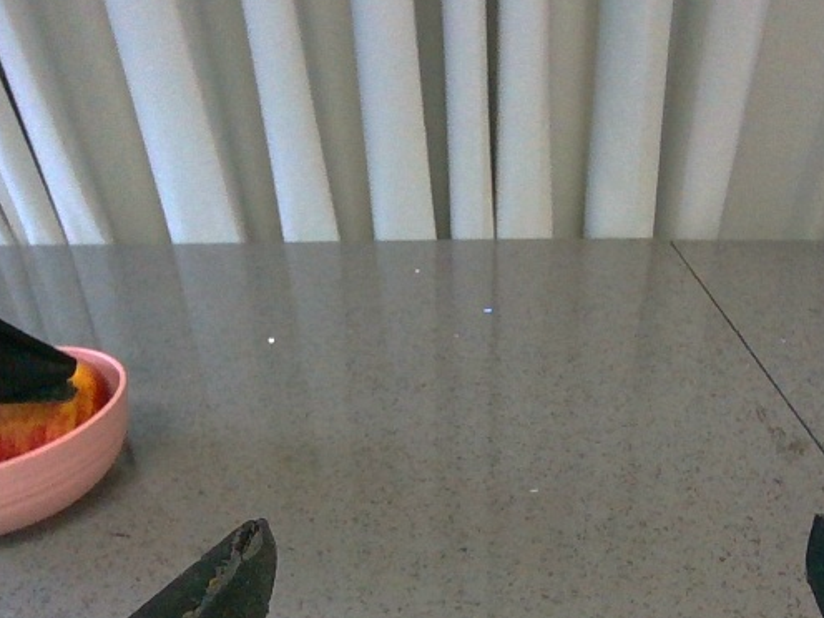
The straight-line distance between the gripper tips and the bowl at (19, 485) is 27.3 cm.
